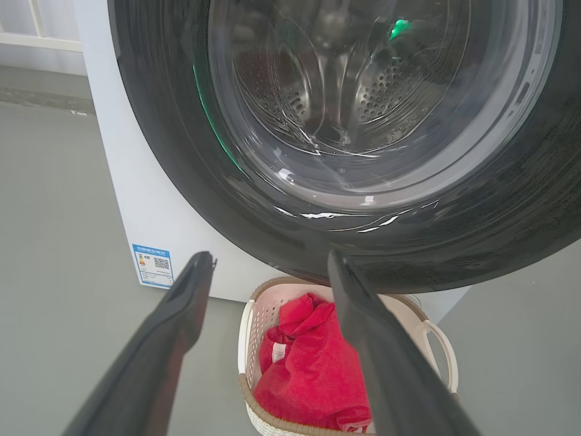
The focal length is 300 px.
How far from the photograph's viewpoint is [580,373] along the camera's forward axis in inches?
26.08

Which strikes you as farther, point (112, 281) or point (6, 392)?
point (112, 281)

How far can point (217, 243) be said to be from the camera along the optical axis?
461 mm

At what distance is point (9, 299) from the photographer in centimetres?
48.4

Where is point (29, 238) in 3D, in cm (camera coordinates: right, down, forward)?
(-57.1, 4.5, 59.0)

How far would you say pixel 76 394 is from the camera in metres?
0.40

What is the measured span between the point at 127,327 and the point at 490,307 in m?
0.85

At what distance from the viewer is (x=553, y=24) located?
29.3 centimetres

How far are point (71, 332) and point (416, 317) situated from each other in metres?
0.60

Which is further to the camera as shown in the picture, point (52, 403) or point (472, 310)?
point (472, 310)

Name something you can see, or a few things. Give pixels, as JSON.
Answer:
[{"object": "drum", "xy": [366, 90]}]

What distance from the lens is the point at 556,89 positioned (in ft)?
1.02

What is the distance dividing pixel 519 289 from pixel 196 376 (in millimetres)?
891

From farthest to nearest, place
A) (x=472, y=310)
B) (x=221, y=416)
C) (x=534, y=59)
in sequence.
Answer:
(x=472, y=310) → (x=221, y=416) → (x=534, y=59)

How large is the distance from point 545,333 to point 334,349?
66.1cm

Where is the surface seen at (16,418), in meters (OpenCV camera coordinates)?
(-0.389, 0.285, 0.360)

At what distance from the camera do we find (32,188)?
0.70m

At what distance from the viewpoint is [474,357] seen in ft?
2.07
